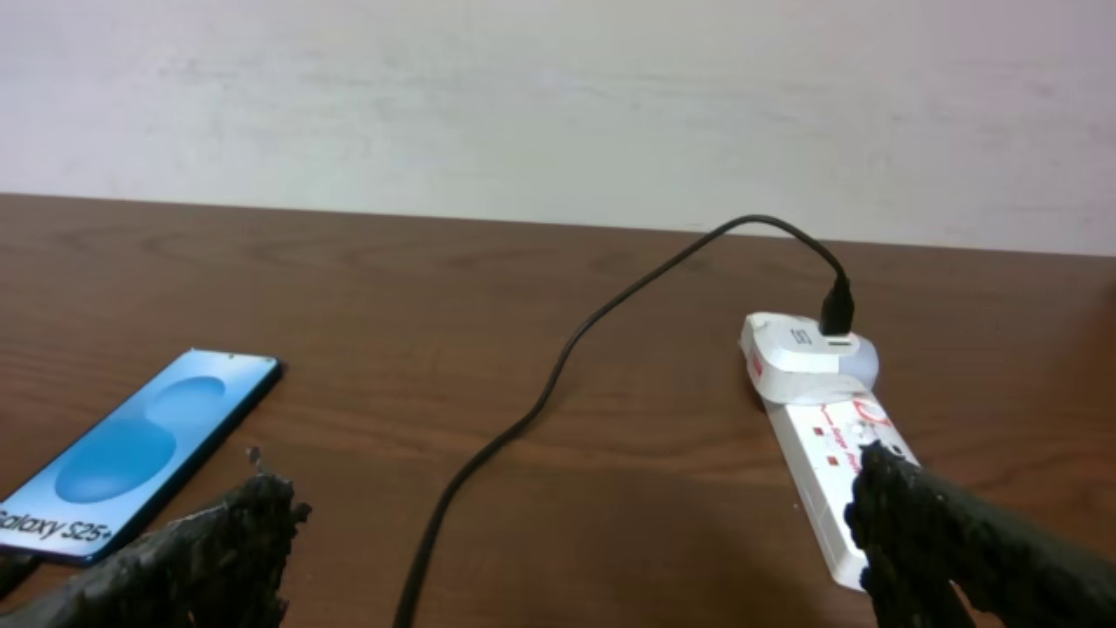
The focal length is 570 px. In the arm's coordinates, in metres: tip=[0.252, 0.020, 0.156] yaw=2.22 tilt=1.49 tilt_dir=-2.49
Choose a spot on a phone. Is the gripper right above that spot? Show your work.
Phone: pixel (75, 513)
Spot straight below the gripper: below the image
Gap right in the image ≈ -0.229 m
Gap up in the image ≈ 0.122 m
Image right, in the arm's axes = (cos(yaw), sin(yaw)) = (cos(2.22), sin(2.22)) = (-0.605, 0.797)
Image up, in the arm's axes = (-sin(yaw), cos(yaw)) = (-0.797, -0.605)
Move = gap right * image right + gap up * image up = -0.229 * (-0.605, 0.797) + 0.122 * (-0.797, -0.605) = (0.041, -0.256) m
Goal = tip + move = (0.252, 0.020) + (0.041, -0.256) = (0.293, -0.236) m
Distance to move = sqrt(0.041^2 + (-0.256)^2) = 0.259 m
Lined up (within 0.02 m)? 0.259 >= 0.02, so no
